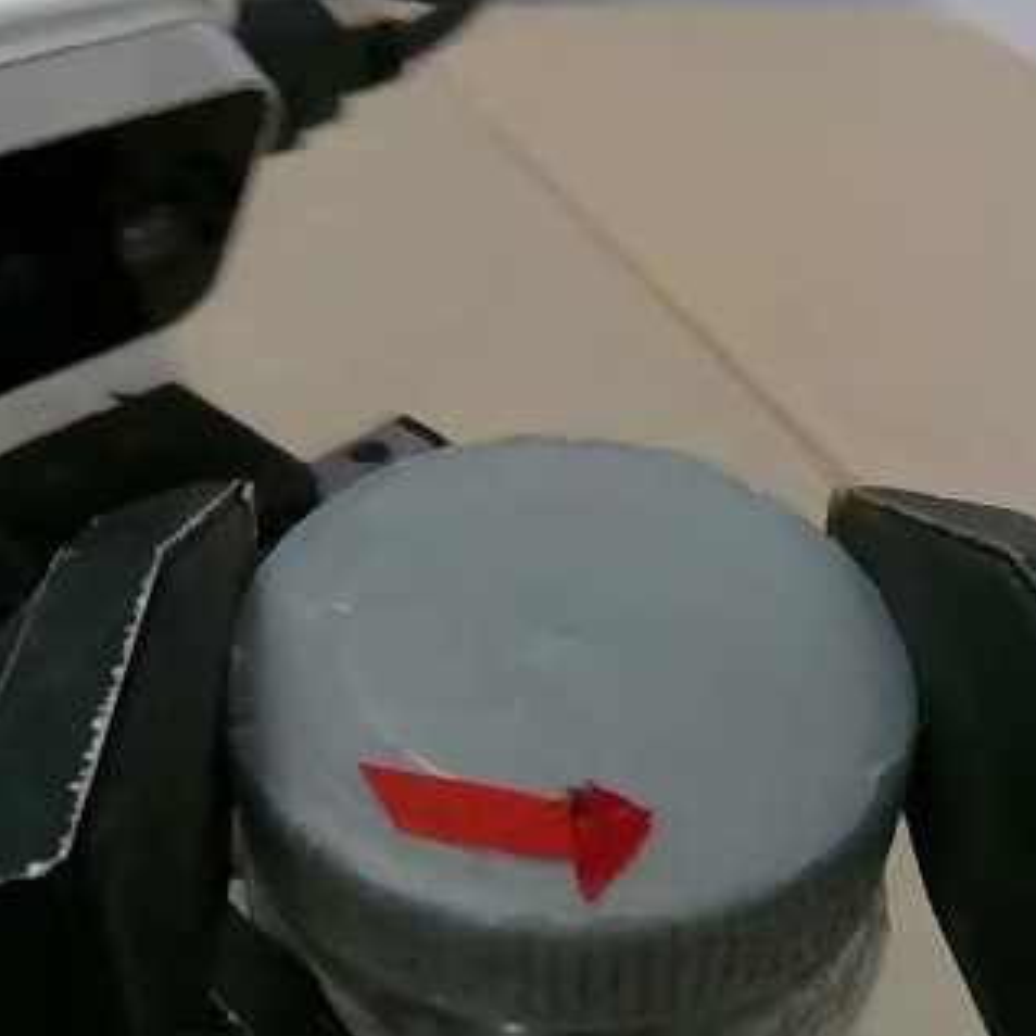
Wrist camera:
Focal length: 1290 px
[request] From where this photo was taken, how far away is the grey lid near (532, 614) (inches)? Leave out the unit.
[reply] 3.4
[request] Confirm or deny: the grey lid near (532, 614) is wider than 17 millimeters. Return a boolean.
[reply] true
